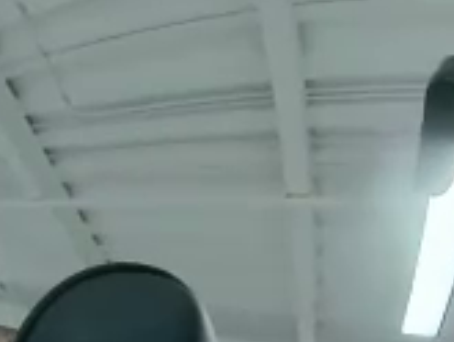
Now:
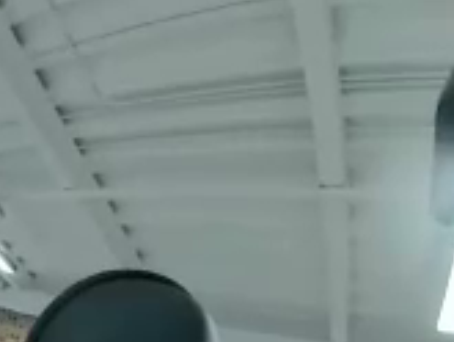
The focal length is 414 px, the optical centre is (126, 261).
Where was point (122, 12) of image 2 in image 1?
[94, 24]
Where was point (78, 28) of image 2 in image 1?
[49, 39]
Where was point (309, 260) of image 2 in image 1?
[276, 267]
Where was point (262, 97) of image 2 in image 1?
[230, 109]
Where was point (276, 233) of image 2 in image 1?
[244, 241]
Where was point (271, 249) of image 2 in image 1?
[239, 257]
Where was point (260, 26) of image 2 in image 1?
[228, 39]
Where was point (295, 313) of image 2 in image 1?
[264, 319]
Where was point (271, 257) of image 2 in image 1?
[239, 265]
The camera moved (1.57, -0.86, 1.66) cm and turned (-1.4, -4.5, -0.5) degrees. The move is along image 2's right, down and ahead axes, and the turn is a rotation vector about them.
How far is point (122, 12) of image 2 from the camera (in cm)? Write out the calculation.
In image 1: (94, 24)
Lens distortion: too large to triangulate
Depth ~ 172.0 cm
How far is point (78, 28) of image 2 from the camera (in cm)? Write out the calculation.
In image 1: (49, 39)
Lens distortion: too large to triangulate
Depth ~ 187.6 cm
